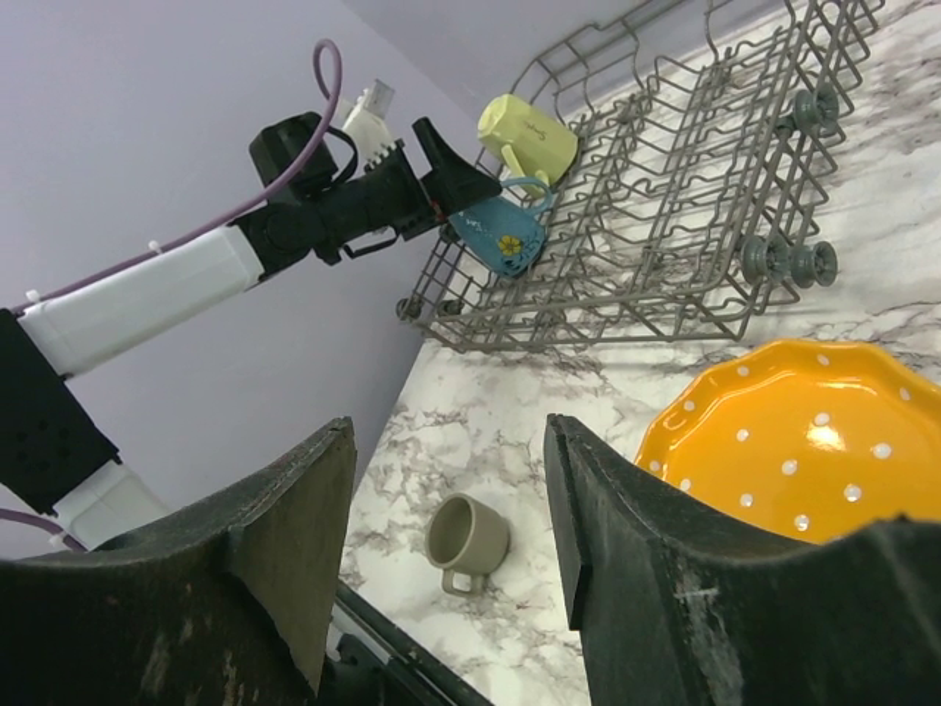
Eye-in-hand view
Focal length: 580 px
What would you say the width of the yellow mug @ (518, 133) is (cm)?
around 8.0 centimetres
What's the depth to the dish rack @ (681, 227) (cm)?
around 52.8 centimetres
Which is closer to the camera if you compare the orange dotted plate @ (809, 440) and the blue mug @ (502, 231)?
the orange dotted plate
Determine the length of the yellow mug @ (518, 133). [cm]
around 12.6 centimetres
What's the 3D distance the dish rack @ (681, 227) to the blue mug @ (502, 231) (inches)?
around 8.6 inches
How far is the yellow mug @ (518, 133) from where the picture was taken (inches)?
around 27.6 inches
